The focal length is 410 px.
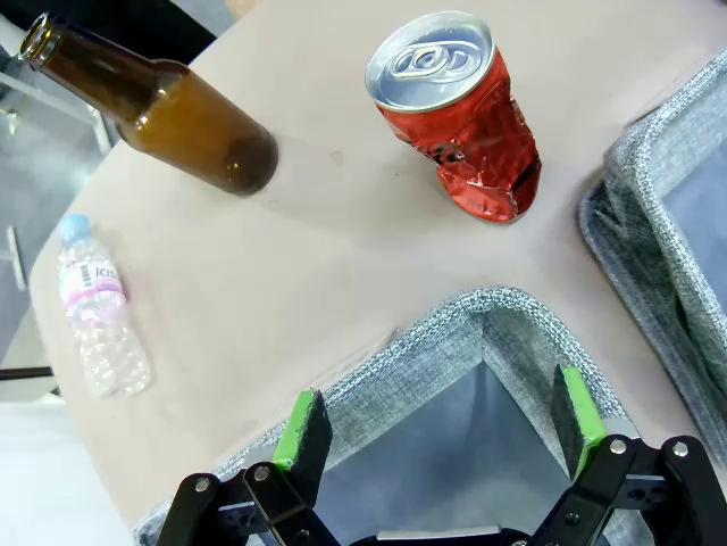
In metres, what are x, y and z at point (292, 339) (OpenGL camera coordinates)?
(-0.047, -0.040, -0.268)

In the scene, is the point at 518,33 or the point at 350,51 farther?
the point at 350,51

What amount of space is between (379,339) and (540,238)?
4.56 inches

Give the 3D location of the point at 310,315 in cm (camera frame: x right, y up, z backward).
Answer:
(-3.5, -2.4, -26.7)

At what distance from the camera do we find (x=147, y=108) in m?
0.18

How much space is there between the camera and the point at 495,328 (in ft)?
0.65

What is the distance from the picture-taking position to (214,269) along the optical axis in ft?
0.96

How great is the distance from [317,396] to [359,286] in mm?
137

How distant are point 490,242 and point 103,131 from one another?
1.89 m

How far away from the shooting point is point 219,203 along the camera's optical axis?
0.978ft

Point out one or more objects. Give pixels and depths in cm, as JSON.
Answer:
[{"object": "bench", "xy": [319, 250], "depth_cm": 27.0}, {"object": "Bottle bin", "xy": [454, 323], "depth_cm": 16.0}, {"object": "red can", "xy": [460, 114], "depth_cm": 13.6}]

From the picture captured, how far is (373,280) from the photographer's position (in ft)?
0.84

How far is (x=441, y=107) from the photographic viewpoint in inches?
5.18

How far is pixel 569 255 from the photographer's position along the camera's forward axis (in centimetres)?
22.5

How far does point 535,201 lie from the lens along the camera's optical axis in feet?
0.77

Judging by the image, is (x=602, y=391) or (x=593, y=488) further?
(x=602, y=391)

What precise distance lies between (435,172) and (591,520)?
0.732ft

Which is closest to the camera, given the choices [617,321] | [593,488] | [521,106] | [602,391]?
[593,488]
